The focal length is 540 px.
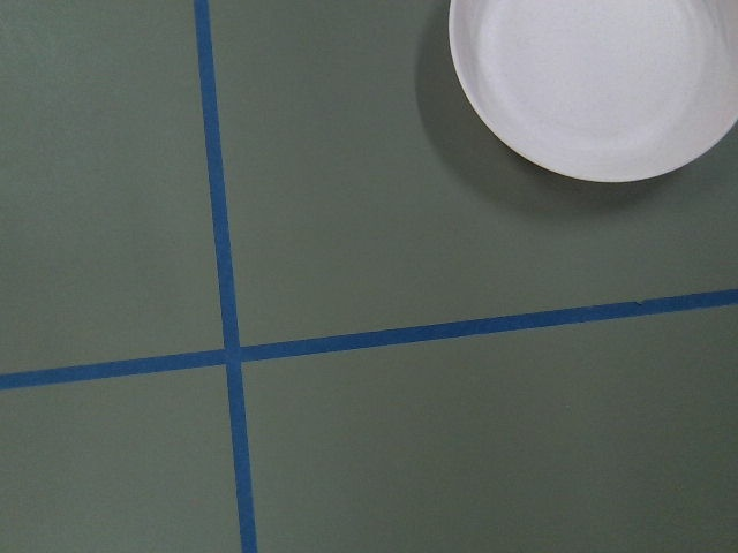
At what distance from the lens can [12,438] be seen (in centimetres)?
34.5

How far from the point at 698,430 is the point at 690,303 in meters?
0.084

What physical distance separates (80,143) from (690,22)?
42.4cm

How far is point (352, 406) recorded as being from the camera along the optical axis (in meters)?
0.350

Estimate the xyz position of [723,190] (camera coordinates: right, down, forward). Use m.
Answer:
(0.240, -0.060, 0.361)

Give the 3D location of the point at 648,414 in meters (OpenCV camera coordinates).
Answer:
(0.184, 0.089, 0.351)

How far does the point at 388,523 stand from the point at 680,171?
306mm

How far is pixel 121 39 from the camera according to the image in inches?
14.35

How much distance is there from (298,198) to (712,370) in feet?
0.977

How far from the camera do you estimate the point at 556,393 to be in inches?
13.85

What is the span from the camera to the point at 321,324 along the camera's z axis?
1.158 feet

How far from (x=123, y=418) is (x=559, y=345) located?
289mm

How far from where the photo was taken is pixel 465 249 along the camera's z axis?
1.173ft

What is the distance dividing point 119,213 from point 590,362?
0.328 m

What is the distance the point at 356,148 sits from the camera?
36.1 centimetres

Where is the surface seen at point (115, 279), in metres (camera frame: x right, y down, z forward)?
(-0.167, 0.000, 0.353)

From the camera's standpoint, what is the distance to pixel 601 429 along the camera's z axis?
35.0cm

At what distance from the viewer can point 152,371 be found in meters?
0.350
